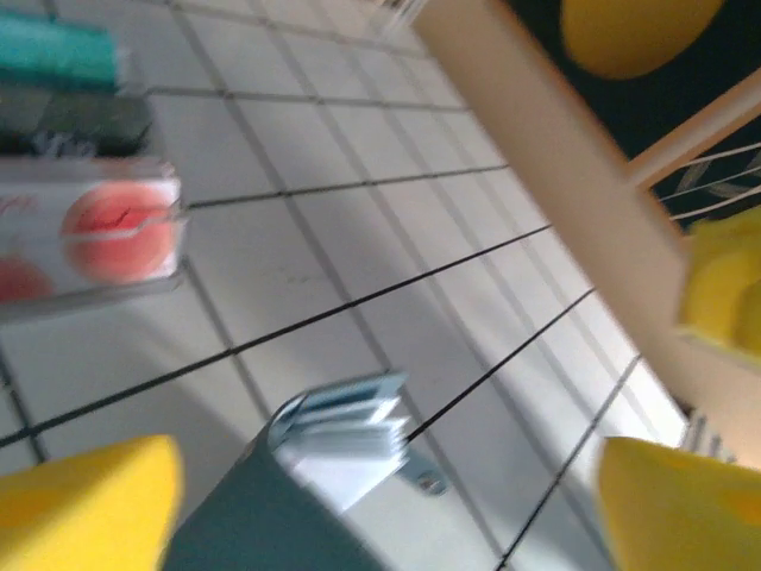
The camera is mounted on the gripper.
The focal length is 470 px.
Vertical direction in the photo, the card holder near (339, 434) to the teal card near (54, 54): up.
In this picture, the card holder near (339, 434) is positioned, with respect to the teal card near (54, 54), to the right.
To line the whitish-pink card near (101, 238) up with the gripper, the robot's other arm would have to move it in this image to the right.
The whitish-pink card near (101, 238) is the target; the vertical direction the card holder near (339, 434) needs to travel in the image is up.
